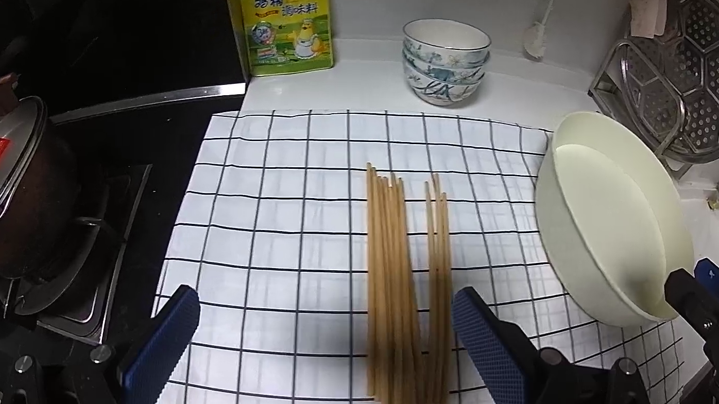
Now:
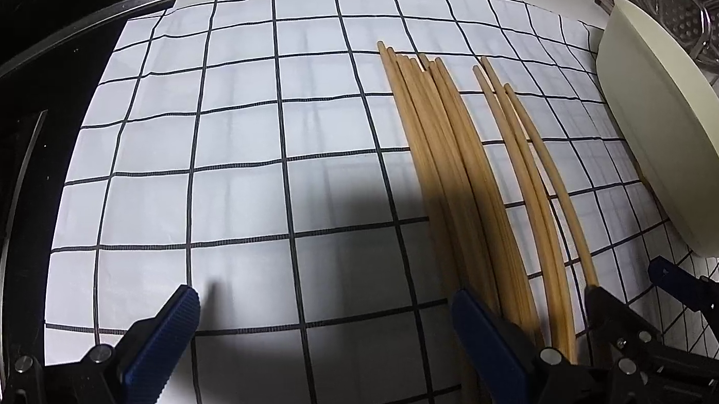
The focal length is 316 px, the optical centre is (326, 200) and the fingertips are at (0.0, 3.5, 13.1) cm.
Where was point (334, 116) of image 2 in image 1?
[331, 211]
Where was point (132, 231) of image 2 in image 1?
[220, 257]
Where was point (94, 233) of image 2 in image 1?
[199, 254]
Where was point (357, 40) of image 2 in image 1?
[355, 159]
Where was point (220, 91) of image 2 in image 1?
[272, 186]
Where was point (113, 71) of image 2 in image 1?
[206, 156]
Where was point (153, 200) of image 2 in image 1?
[234, 243]
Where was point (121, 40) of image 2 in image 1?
[209, 131]
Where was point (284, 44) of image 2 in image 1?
[311, 159]
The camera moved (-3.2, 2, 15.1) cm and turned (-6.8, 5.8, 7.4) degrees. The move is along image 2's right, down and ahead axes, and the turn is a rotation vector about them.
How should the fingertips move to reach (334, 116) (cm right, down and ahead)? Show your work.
In image 1: (331, 211)
Lens distortion: small
Corrected for the turn = (331, 211) rotated by (6.8, -5.8, -7.4) degrees = (298, 175)
Disparity in y = 175 - 116 = 59 px
Pixels from centre = 175 - 200 = -25 px
Depth = (focal length · move down - pixels from centre · move ahead) / disparity = (316 · 2 - (-25) · 15.1) / 59 = (632 - (-377.5)) / 59 = 1009.5 / 59 = 17.1 cm
Right of the camera ≈ 0.5 cm
Down from the camera ≈ -4.7 cm
Offset = (right, down, depth) - fingertips = (0.5, -4.7, 17.1) - (0.0, 3.5, 13.1) = (0.5, -8.2, 4.0) cm
Would closing now pinch that exact spot? no
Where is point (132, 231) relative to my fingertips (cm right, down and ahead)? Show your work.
In image 1: (220, 257)
Lens distortion: too large to triangulate
Depth by eye ≈ 12.8 cm
Right of the camera ≈ -9.2 cm
Down from the camera ≈ 1.5 cm
Offset = (right, down, depth) - fingertips = (-9.2, 1.5, 12.8) - (0.0, 3.5, 13.1) = (-9.2, -2.0, -0.3) cm
Would closing now pinch that exact spot? no
